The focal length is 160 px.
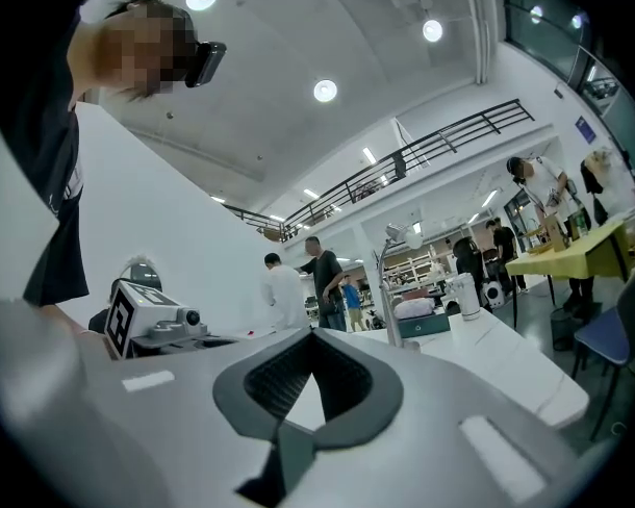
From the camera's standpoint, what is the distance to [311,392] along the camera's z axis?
0.350m

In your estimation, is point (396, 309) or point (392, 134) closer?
point (396, 309)

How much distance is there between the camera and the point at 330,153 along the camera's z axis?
166.02 inches

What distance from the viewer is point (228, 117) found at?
325.0cm

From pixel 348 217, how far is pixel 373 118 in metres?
2.902

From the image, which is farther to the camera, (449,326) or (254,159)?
(254,159)

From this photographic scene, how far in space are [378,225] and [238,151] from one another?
16.298 ft

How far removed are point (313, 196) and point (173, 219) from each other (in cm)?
613.6

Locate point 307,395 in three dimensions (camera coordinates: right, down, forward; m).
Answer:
(-0.026, 0.380, 0.343)

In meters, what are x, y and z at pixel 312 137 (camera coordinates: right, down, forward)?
(-0.139, -3.611, 4.269)

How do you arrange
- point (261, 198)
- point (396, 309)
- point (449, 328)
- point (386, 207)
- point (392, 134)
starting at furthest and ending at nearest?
point (261, 198), point (392, 134), point (386, 207), point (396, 309), point (449, 328)

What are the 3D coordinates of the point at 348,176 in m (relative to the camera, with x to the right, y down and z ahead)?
(1.277, -3.221, 6.118)

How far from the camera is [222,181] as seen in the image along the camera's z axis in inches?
209.37

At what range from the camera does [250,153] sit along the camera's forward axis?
4571 mm

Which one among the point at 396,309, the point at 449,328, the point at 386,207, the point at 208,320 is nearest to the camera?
the point at 449,328

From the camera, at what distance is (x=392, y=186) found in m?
2.878

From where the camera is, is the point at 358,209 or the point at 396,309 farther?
the point at 358,209

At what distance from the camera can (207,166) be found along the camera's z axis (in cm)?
446.5

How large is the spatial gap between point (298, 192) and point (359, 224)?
13.456ft

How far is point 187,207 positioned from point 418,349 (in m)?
2.404

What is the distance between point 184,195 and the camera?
1.568 meters

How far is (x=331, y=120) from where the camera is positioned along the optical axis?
3.807 m

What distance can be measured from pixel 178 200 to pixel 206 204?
1.247ft
